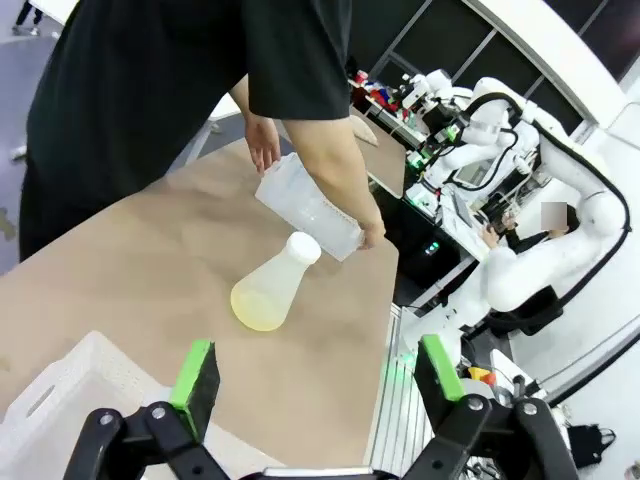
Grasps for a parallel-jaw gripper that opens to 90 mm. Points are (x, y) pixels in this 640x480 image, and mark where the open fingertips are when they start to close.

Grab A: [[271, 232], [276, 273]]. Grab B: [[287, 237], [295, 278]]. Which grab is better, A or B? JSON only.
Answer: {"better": "B", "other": "slips"}

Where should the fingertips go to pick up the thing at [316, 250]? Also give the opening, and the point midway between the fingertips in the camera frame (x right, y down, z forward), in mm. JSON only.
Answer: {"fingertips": [[274, 250], [315, 267]], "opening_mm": 72, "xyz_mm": [-34, 19, 535]}

